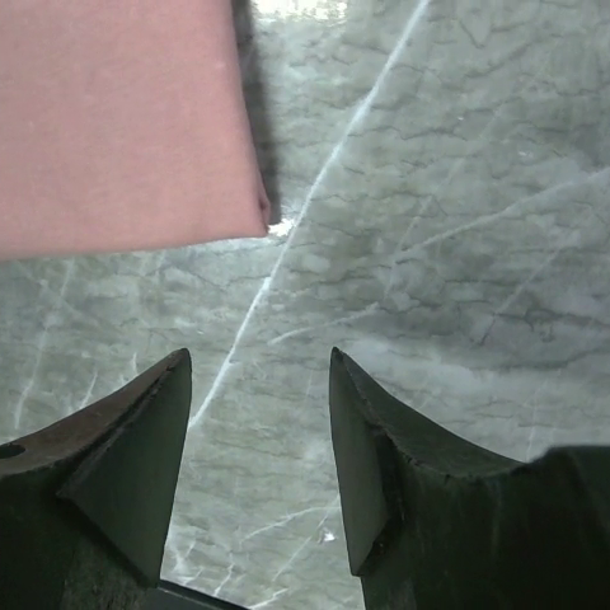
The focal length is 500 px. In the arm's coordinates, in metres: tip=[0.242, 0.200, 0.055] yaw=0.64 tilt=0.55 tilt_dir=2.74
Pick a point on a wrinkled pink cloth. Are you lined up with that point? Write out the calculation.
Wrinkled pink cloth: pixel (32, 127)
Going straight down, the gripper lands at: (299, 306)
Gap right in the picture: about -0.094 m
Gap up in the picture: about 0.065 m
Picture right, in the arm's axes = (cos(yaw), sin(yaw)) = (cos(0.64), sin(0.64)) = (0.802, 0.597)
Picture up, in the arm's axes = (-sin(yaw), cos(yaw)) = (-0.597, 0.802)
Move = gap right * picture right + gap up * picture up = -0.094 * (0.802, 0.597) + 0.065 * (-0.597, 0.802) = (-0.114, -0.004) m
Goal = tip + move = (0.242, 0.200) + (-0.114, -0.004) = (0.128, 0.196) m
Distance to move = sqrt((-0.114)^2 + (-0.004)^2) = 0.114 m
Lined up (within 0.02 m)? 0.114 >= 0.02, so no
